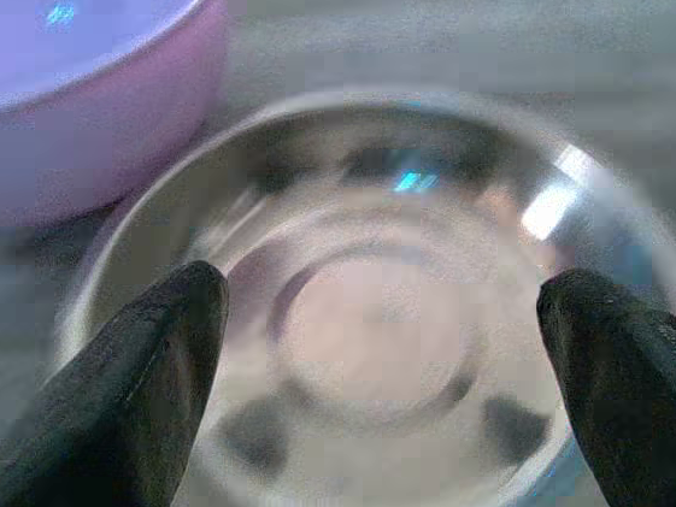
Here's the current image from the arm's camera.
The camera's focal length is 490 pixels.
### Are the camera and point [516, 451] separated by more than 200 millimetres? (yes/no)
No

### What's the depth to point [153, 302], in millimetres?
Point [153, 302] appears at a camera distance of 75 millimetres.

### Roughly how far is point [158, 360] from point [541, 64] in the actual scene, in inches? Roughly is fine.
Straight-line distance, point [158, 360] to point [541, 64]: 8 inches.

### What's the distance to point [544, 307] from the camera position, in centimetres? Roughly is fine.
The depth of point [544, 307] is 10 centimetres.

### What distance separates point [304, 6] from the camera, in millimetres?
Point [304, 6] has a depth from the camera of 251 millimetres.

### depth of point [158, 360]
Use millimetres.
In camera coordinates, point [158, 360] has a depth of 65 millimetres.

